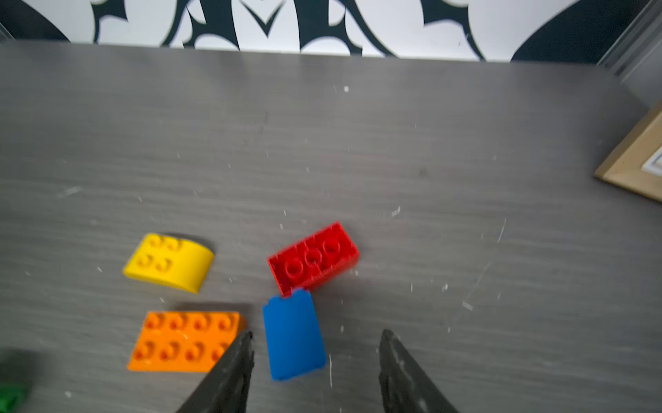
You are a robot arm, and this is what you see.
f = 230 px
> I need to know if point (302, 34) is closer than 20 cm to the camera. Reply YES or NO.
NO
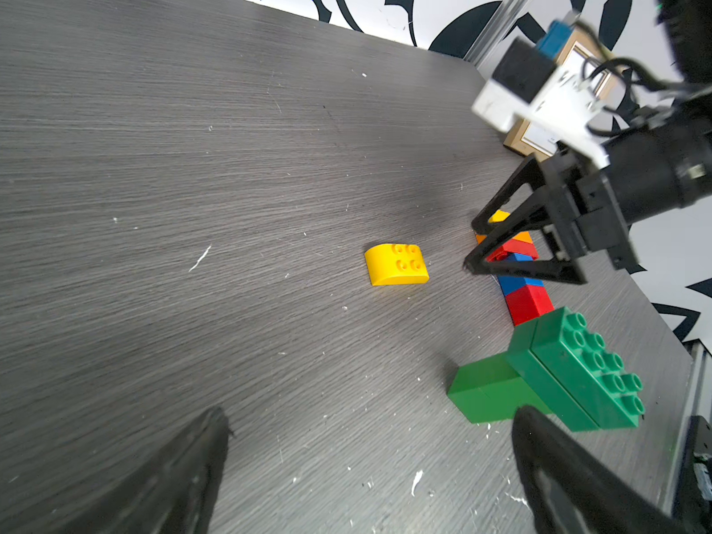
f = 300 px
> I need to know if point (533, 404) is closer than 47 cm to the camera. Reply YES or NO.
YES
